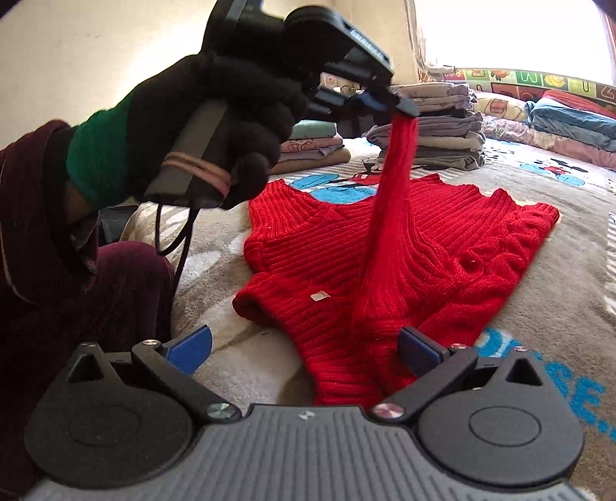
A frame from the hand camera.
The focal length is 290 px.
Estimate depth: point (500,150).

729 mm

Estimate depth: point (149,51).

1296 mm

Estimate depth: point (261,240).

292 mm

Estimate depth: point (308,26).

122 mm

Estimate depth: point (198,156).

132 mm

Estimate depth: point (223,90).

137 mm

